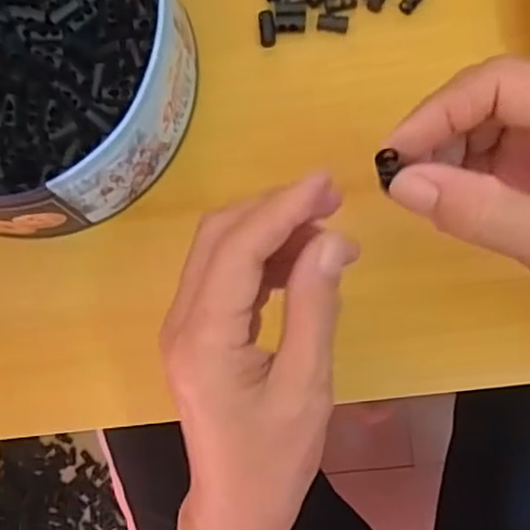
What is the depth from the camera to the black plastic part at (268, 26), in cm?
36.9
